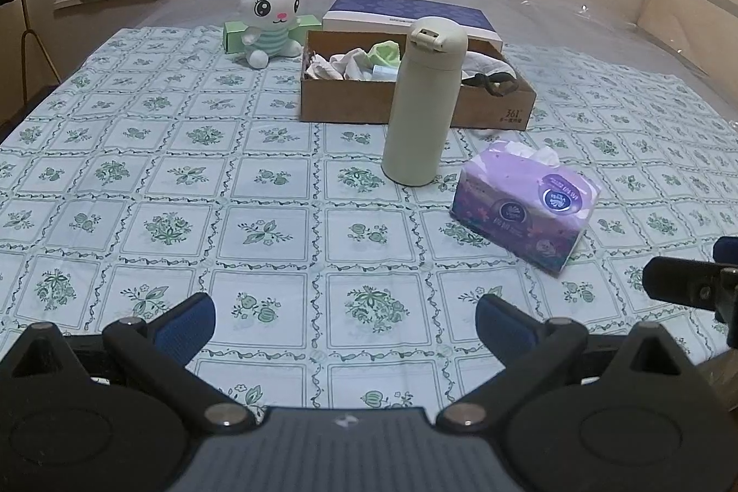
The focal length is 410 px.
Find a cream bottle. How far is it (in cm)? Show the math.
Location: (423, 104)
Edges: (393, 95), (455, 108)
Size in the image = sqrt((455 - 393)^2 + (108 - 95)^2) = 63 px
Real size: about 6.5 cm
Distance from the camera = focal length * real size / size in the image = 410 * 6.5 / 63 = 42.3 cm
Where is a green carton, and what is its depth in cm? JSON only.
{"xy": [236, 34], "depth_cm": 70.6}
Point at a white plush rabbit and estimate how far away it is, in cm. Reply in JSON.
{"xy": [270, 15], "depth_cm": 62.5}
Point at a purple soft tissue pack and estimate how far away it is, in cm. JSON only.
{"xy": [523, 204], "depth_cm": 35.2}
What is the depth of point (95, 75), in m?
0.624
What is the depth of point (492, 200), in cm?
37.5
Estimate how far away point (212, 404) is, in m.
0.062
